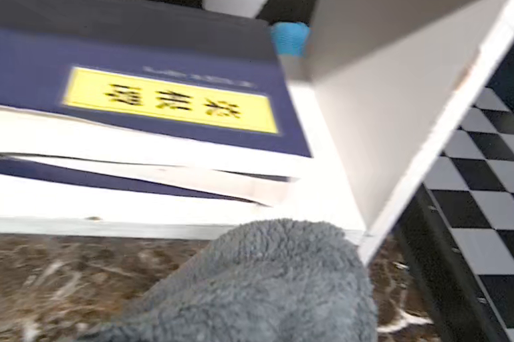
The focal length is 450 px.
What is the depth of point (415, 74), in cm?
18.4
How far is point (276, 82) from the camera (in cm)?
23.7
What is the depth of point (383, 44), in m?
0.209
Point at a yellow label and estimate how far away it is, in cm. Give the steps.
Location: (115, 92)
Edges: (68, 85), (273, 114)
Span in pixels = √((273 - 68)² + (114 - 85)²) = 207 px
True span ≈ 9.3 cm
Distance from the camera = focal length × true span / span in pixels = 450 × 9.3 / 207 = 20.2 cm
